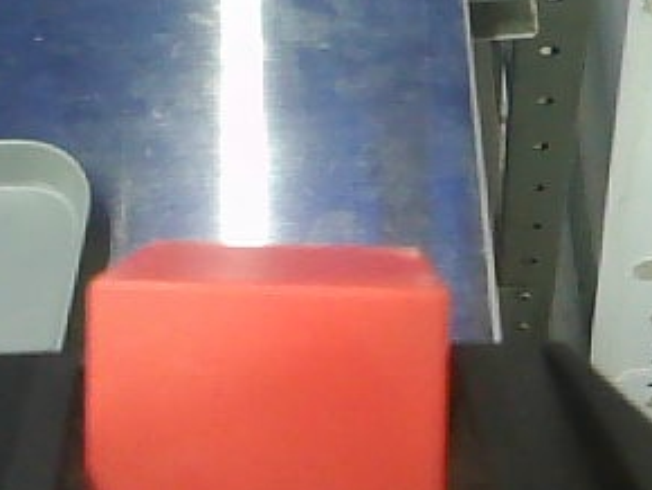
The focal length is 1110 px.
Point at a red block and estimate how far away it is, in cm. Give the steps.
Position in the image: (266, 394)
Opposite edges: (87, 443), (445, 447)
Size in the image = √((445 - 87)² + (447 - 443)²) = 358 px
True size ≈ 3.3 cm
Depth = focal length × true size / size in the image = 1110 × 3.3 / 358 = 10.2 cm
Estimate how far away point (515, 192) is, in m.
0.872
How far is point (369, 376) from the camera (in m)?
0.101
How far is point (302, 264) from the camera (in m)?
0.110
